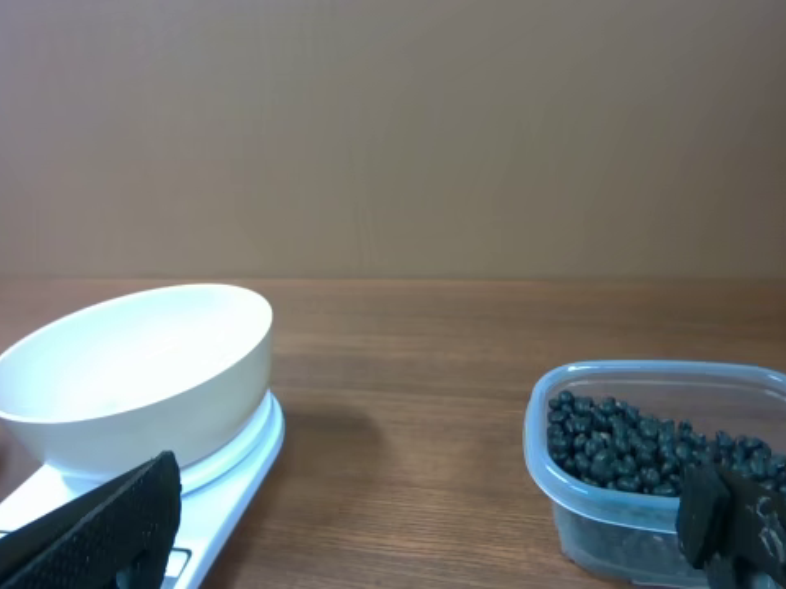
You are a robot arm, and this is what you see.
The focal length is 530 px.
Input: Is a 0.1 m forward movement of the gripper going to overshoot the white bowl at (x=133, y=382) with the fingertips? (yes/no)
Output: no
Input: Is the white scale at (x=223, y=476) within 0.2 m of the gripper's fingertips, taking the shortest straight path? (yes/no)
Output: no
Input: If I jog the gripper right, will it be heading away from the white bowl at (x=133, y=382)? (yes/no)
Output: yes
